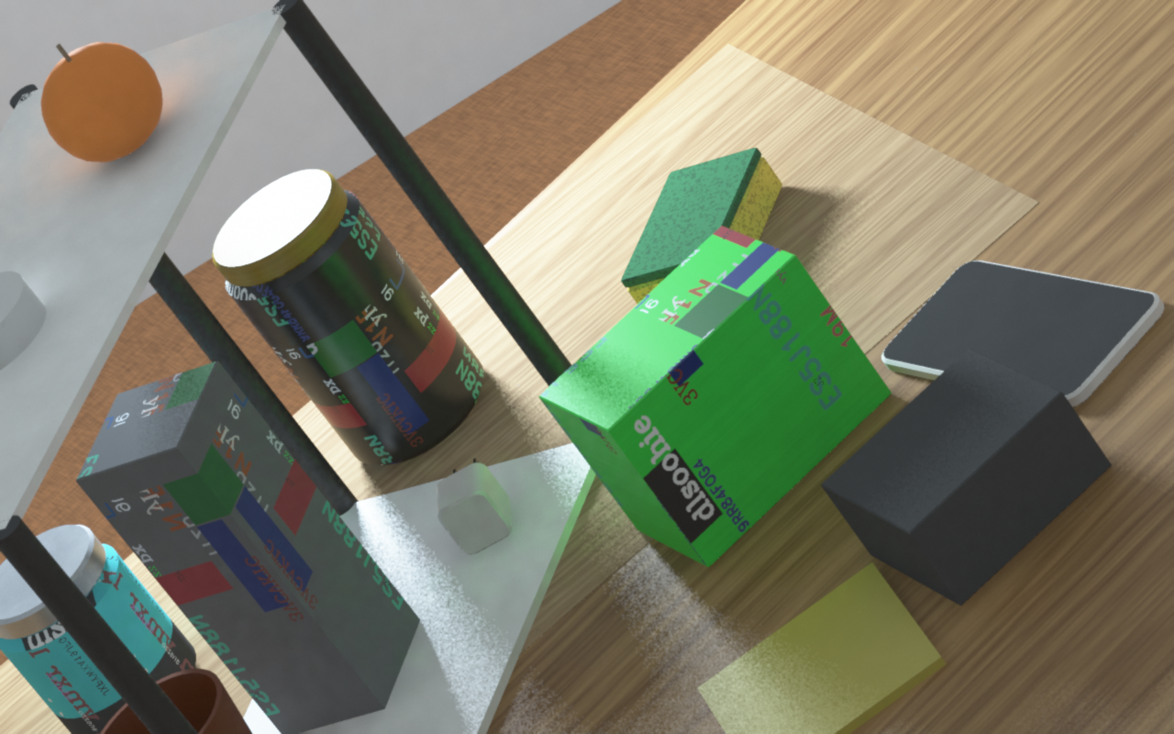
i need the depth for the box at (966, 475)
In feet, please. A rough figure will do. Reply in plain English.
The camera's distance to the box at (966, 475) comes out to 8 ft.
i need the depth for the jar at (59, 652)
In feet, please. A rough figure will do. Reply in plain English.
The camera's distance to the jar at (59, 652) comes out to 9 ft.
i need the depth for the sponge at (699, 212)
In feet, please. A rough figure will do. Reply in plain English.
The camera's distance to the sponge at (699, 212) comes out to 9 ft.
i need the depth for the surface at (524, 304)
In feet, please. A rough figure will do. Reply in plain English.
The camera's distance to the surface at (524, 304) comes out to 9 ft.
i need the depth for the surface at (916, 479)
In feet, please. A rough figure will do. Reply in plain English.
The camera's distance to the surface at (916, 479) comes out to 8 ft.
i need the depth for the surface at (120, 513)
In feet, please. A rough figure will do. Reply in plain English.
The camera's distance to the surface at (120, 513) comes out to 8 ft.
